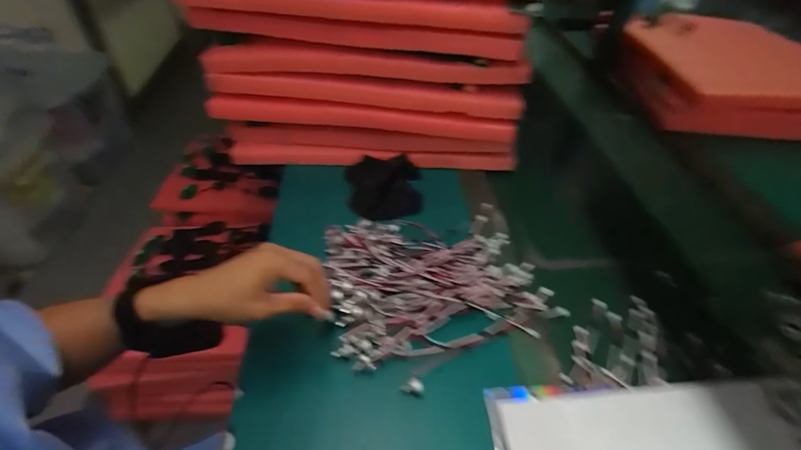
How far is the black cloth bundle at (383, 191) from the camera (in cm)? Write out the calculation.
Opposite edges: (344, 176), (421, 176)
Physical span ~ 12.8 cm
Span in pixels = 421 - 344 = 77 px
Focal length ~ 390 px
Depth = focal length * physical span / span in pixels = 390 * 12.8 / 77 = 64.8 cm
